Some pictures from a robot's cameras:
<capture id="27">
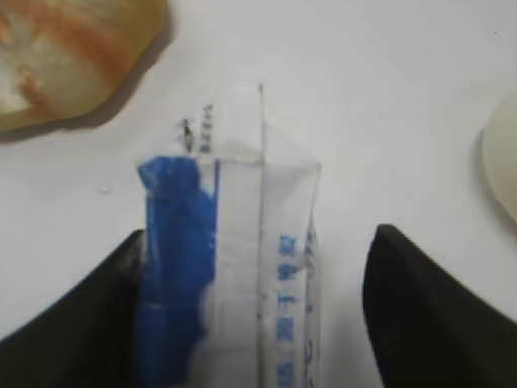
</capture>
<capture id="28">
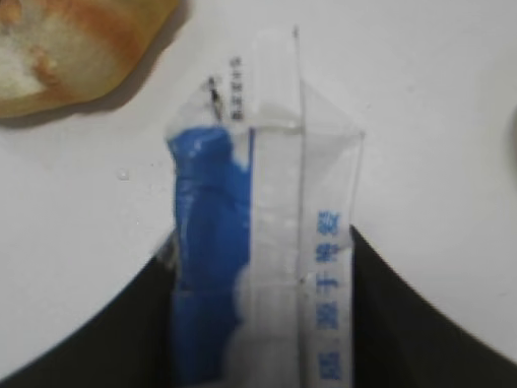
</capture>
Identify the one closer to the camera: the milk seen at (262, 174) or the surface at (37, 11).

The milk seen at (262, 174) is nearer the lens.

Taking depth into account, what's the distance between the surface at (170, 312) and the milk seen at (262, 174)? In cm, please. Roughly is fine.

Around 3 centimetres.

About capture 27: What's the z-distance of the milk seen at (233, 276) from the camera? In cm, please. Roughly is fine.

The milk seen at (233, 276) sits about 9 centimetres away.

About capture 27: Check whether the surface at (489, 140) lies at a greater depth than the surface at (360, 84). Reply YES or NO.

NO.

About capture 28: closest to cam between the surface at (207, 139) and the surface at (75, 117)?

It's the surface at (207, 139).

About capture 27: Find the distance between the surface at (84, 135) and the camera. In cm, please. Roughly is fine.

21 centimetres from the camera.

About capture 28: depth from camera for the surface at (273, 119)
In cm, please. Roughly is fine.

I'd estimate 8 centimetres.

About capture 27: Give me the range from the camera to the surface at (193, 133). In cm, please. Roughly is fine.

Roughly 9 centimetres from the viewpoint.

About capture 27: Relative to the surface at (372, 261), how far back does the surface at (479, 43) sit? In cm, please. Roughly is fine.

Estimated 9 centimetres.

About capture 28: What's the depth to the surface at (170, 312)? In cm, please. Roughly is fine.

About 9 centimetres from the camera.

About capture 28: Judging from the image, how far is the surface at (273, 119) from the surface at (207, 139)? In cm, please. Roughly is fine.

1 centimetre

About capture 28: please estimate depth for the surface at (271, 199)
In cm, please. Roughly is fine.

Somewhere near 8 centimetres.

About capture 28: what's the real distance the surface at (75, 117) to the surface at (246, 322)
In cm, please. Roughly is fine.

About 15 centimetres, straight-line.

